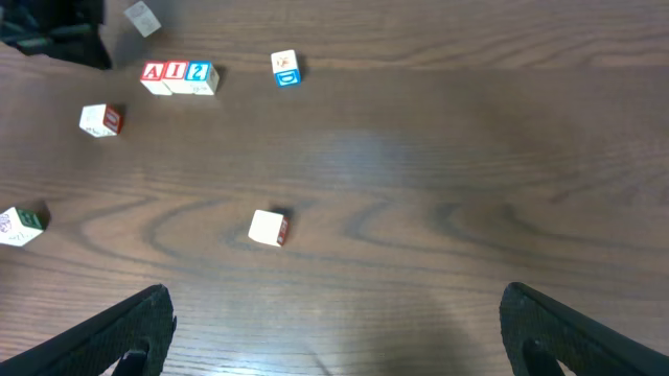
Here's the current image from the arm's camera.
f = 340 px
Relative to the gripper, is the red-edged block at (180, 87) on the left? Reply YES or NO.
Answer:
YES
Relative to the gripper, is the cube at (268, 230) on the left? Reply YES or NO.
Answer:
YES
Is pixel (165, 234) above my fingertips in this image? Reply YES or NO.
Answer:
YES
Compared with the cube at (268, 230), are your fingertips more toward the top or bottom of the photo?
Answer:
bottom
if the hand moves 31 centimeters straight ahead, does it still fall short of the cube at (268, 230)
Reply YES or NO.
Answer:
NO
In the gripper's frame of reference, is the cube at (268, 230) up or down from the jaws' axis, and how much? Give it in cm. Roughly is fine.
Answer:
12 centimeters down
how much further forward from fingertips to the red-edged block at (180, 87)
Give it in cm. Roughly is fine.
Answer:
38 centimeters
